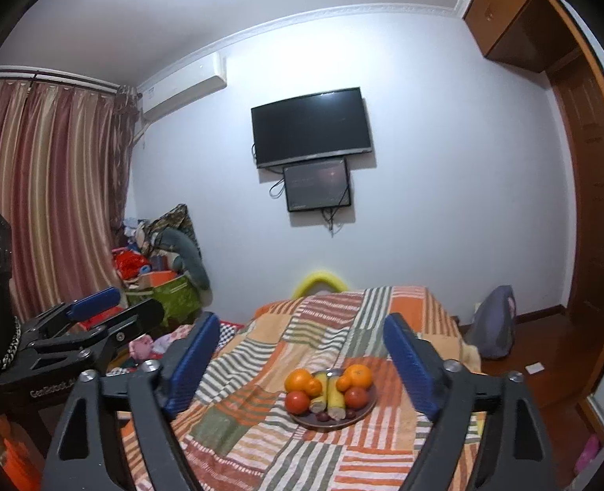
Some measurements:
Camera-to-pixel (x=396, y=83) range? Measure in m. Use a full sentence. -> Relative to the camera, pixel (x=396, y=83) sits at a depth of 1.26 meters.
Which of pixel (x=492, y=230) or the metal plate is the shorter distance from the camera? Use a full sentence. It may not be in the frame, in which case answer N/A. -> Between the metal plate and pixel (x=492, y=230), the nearer to the camera turns out to be the metal plate.
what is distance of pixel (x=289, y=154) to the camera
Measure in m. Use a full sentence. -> The depth of pixel (x=289, y=154) is 1.44 meters.
